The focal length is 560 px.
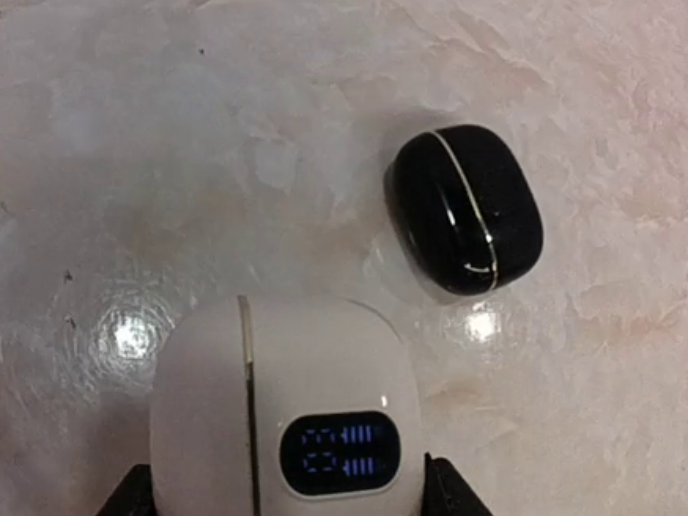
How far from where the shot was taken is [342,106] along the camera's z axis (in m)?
0.182

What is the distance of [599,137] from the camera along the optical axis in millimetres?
224

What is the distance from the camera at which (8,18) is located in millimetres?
150

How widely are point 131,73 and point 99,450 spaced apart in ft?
0.374

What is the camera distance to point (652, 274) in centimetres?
21.5

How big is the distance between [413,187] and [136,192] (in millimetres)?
81

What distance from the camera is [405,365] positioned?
90 millimetres

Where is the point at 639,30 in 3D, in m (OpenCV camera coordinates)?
(0.171, -0.123, 0.266)

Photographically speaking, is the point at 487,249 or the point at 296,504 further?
the point at 487,249

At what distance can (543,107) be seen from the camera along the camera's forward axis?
0.216 m

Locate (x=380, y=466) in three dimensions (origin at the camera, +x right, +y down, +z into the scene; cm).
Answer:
(0.6, 3.3, 8.3)

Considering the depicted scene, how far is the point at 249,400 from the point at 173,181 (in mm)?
93

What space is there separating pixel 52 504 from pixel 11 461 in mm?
16

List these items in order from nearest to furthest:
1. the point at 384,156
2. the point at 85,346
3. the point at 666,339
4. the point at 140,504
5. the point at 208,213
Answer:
the point at 140,504 < the point at 85,346 < the point at 208,213 < the point at 384,156 < the point at 666,339

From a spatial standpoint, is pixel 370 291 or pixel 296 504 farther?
pixel 370 291

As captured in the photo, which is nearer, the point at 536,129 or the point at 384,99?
the point at 384,99

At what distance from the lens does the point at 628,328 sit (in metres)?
0.202

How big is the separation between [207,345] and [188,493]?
24 millimetres

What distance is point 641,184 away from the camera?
0.745 feet

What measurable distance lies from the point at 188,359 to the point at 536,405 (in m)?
0.135

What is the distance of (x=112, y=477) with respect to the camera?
5.11 inches

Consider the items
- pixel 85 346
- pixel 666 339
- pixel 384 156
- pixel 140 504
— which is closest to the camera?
pixel 140 504

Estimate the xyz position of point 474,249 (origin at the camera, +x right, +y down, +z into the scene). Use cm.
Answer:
(3.8, -0.2, 15.9)
